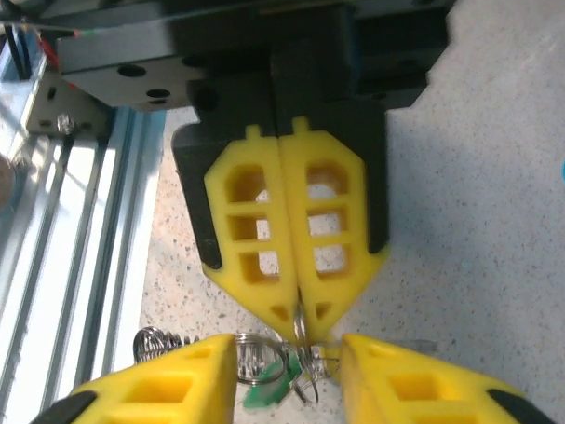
### Can you tell how far the spot at pixel <8, 191> is from the camera?
A: 169 mm
B: 510 mm
C: 294 mm
C: 294 mm

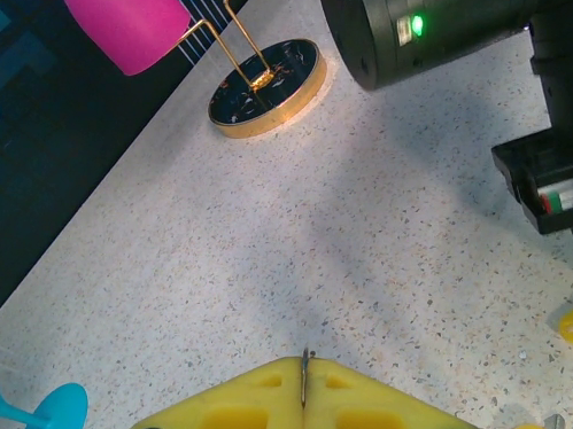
### Can you tell how far the spot at pixel <356, 301> is from the camera?
A: 196 mm
B: 312 mm
B: 312 mm

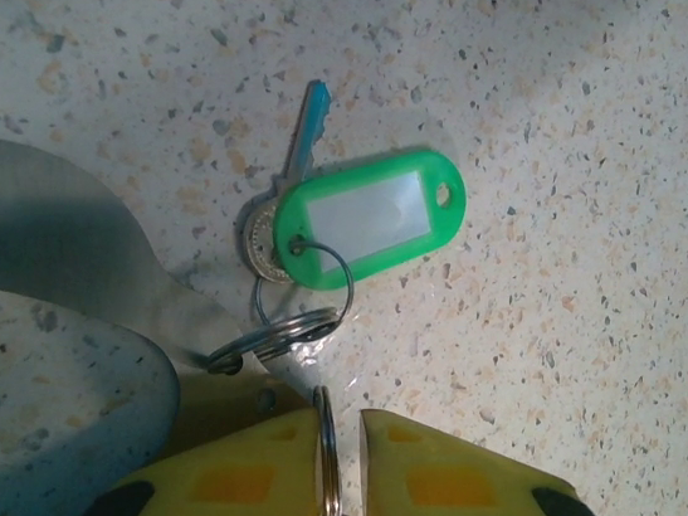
### Can you tell how far the spot at pixel <667, 448> is from the camera?
A: 100 mm
B: 466 mm
C: 280 mm
D: 168 mm
D: 168 mm

